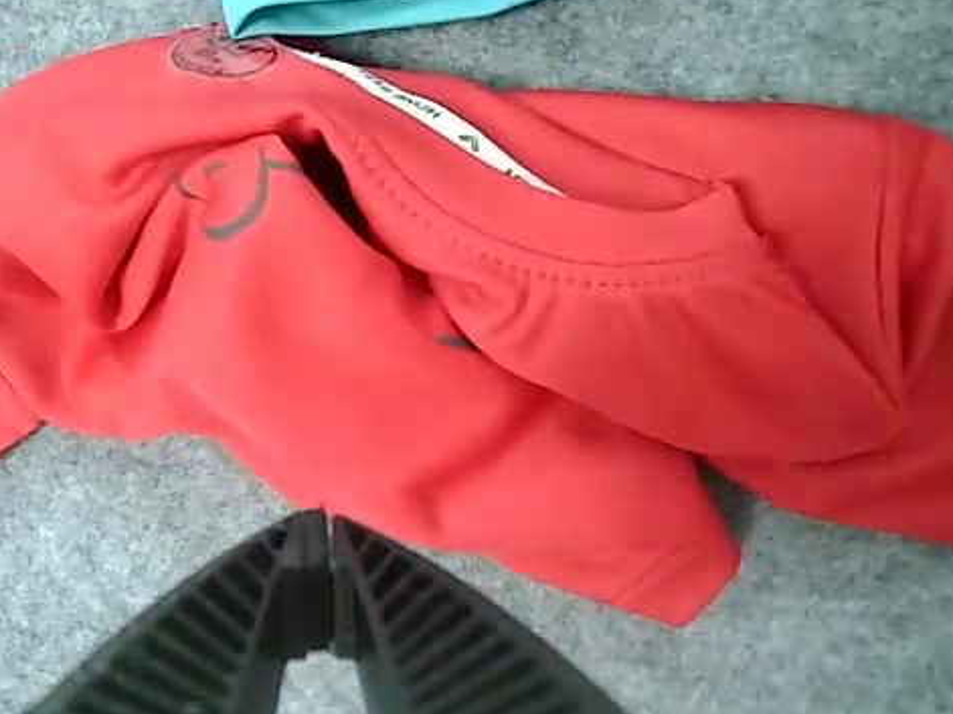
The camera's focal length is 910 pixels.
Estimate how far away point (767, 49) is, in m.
0.216
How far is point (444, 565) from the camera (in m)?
0.237
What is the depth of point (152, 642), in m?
0.102
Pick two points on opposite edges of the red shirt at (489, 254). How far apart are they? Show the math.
True size ≈ 10.7 cm
Edge pixels: (450, 548), (511, 91)
Size in the image = √((511 − 450)² + (548 − 91)²) = 461 px
